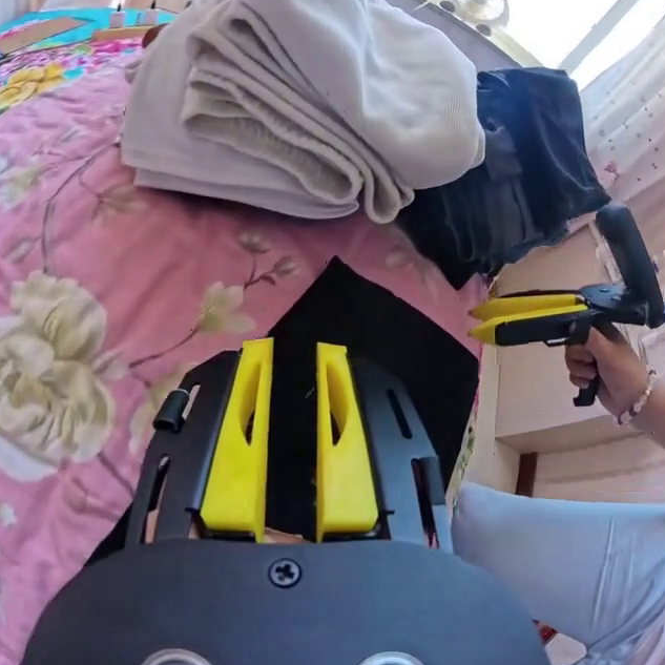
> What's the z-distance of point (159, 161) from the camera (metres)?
0.242m
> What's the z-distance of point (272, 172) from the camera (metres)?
0.249m
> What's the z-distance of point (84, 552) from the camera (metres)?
0.143m
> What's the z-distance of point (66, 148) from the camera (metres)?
0.246m
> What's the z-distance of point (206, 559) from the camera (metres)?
0.044m
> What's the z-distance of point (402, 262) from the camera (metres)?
0.404m
